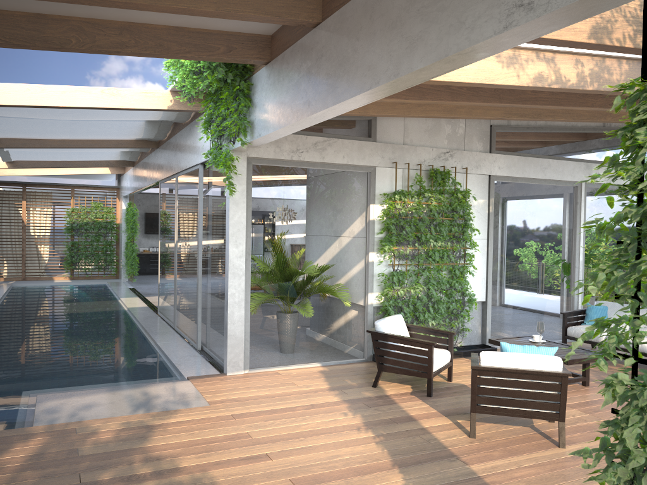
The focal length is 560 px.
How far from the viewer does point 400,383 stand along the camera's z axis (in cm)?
655

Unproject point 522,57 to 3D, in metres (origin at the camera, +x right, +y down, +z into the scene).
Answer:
(2.02, -1.88, 5.68)

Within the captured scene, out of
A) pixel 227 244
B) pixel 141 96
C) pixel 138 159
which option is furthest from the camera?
pixel 138 159

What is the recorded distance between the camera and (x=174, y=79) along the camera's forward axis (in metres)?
6.94

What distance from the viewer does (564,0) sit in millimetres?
2264

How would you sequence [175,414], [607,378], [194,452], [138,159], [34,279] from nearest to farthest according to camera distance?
[607,378] < [194,452] < [175,414] < [138,159] < [34,279]

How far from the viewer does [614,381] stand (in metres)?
2.08

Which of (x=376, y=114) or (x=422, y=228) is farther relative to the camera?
(x=422, y=228)

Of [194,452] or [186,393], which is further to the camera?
[186,393]

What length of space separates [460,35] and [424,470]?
10.1 feet

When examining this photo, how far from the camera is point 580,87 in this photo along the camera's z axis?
604cm

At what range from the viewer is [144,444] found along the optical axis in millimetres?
4586

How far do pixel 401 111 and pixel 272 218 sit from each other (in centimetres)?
213

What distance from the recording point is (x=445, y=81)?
530 centimetres

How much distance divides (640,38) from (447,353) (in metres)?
3.73

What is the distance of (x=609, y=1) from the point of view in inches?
86.9

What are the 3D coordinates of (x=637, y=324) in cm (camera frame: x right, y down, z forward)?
(116, 30, 207)

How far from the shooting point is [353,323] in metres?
7.55

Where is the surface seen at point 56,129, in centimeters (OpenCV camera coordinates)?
(-461, -195, 967)

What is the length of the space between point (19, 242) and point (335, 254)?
14.7m

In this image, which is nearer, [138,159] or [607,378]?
[607,378]

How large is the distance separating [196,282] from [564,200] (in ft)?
19.8

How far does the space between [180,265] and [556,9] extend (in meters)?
8.03
